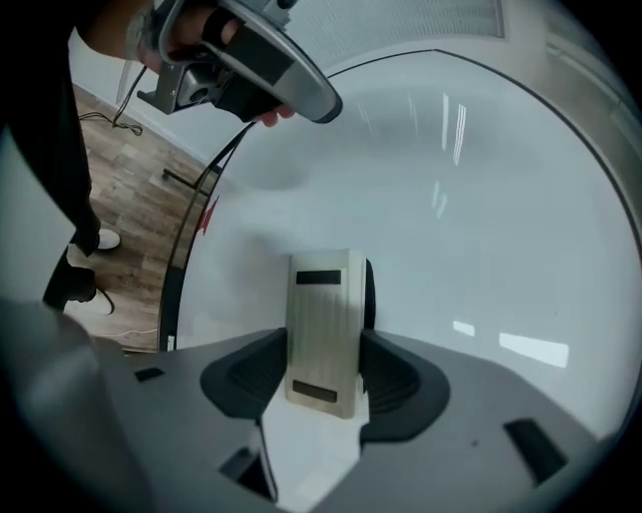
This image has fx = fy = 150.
What distance separates pixel <298, 124> from the camera in metres? Roughly is fine.
Roughly 0.26 m from the viewpoint.
What's the camera's distance to pixel <362, 200> in metres? Roughly is fine.
It's 0.13 m away.
Depth of the eraser from the viewer in metres? Roughly is fine.
That's 0.09 m.
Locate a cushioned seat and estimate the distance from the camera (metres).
I can't answer that: there isn't a cushioned seat in the photo.
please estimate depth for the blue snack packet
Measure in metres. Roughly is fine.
This image doesn't seem to have a blue snack packet in it.
